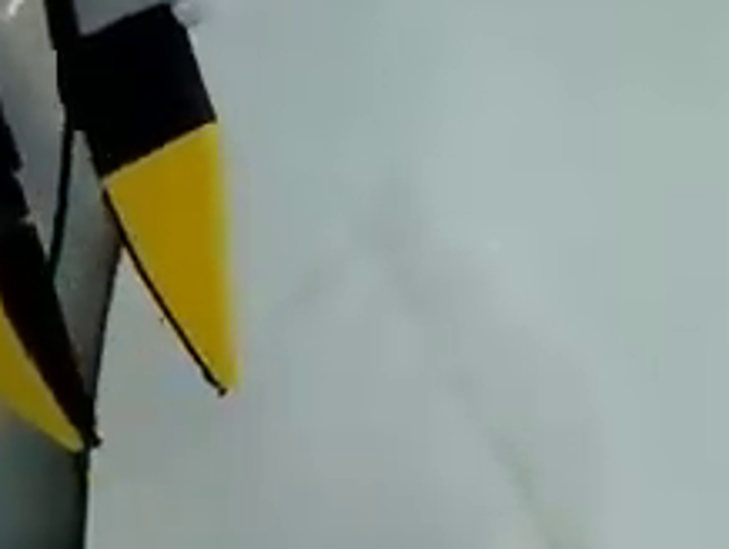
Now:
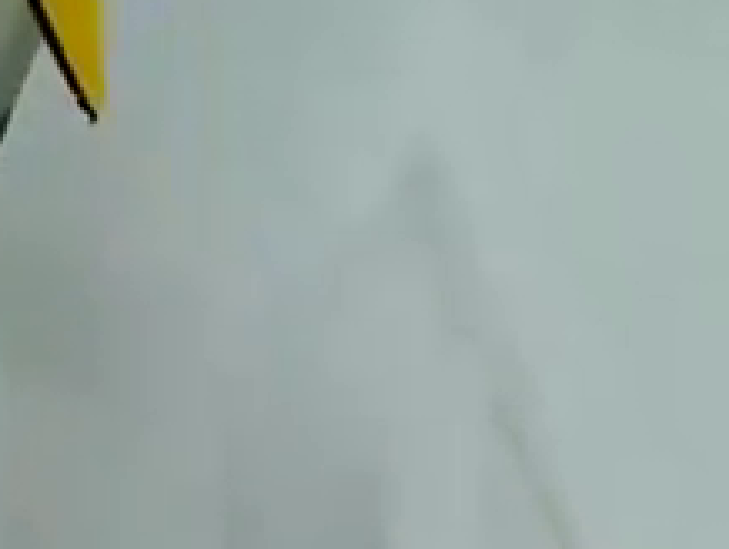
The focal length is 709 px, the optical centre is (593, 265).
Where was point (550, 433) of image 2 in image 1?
[686, 493]
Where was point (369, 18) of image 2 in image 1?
[469, 105]
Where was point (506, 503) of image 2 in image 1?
out of view
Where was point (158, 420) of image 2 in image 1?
[315, 513]
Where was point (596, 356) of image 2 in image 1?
[722, 416]
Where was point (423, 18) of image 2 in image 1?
[520, 101]
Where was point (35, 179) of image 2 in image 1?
hidden
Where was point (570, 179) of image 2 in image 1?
[678, 247]
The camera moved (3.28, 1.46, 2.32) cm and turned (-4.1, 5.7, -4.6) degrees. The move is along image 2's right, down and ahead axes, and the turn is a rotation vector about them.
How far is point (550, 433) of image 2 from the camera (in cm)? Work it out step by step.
Match in image 1: (686, 493)
Lens distortion: too large to triangulate
Estimated depth ≈ 43.3 cm
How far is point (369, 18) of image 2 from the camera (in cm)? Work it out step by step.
Match in image 1: (469, 105)
Lens distortion: too large to triangulate
Estimated depth ≈ 50.2 cm
